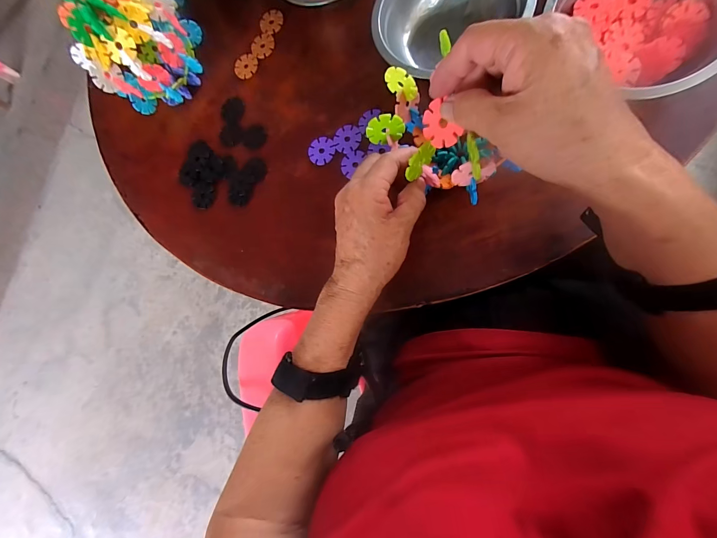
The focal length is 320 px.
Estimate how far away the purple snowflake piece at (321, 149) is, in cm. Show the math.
Edges: (322, 136), (322, 165)
Physical span ≈ 3.3 cm
Span in pixels = 165 - 136 = 29 px
Distance = focal length * physical span / span in pixels = 320 * 3.3 / 29 = 36.4 cm
